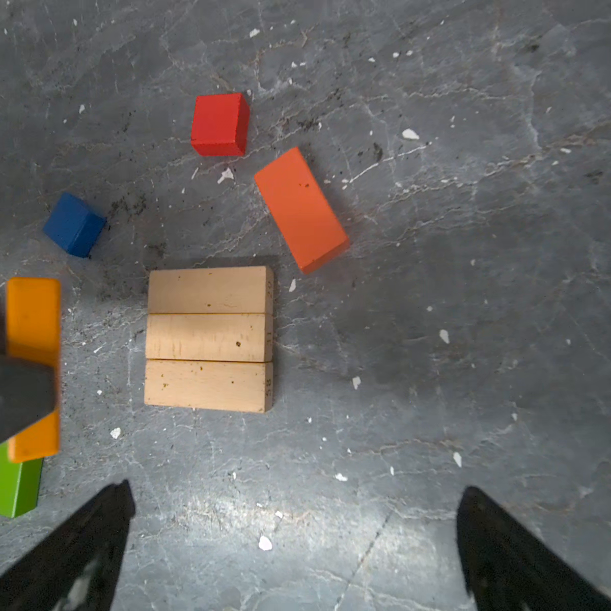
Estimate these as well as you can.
**Question:** For a loop over y counting up from 0 in top-left-origin pixel coordinates, which is reached first, the blue cube seen at (74, 225) or the red cube seen at (220, 121)?
**Answer:** the red cube

**Question:** Which direction, right or left in the image, do you nudge the yellow-orange block seen at (30, 294) to move it farther from the red cube seen at (220, 121)?
**Answer:** left

**Question:** Sliding a ruler held flat across the picture from its top edge downward, which of the yellow-orange block seen at (30, 294) or the red cube seen at (220, 121) does the ruler reach first?
**Answer:** the red cube

**Question:** Suppose a depth-based mist overlay is applied to the picture. Which of the yellow-orange block seen at (30, 294) or the blue cube seen at (74, 225) would be hidden less by the mist?
**Answer:** the yellow-orange block

**Question:** If you nudge a selection box from the yellow-orange block seen at (30, 294) to the red cube seen at (220, 121) on this image using arrow keys, do you press left or right?
**Answer:** right

**Question:** To move the blue cube seen at (74, 225) away from the middle of the image, do I slide it left or right?
**Answer:** left

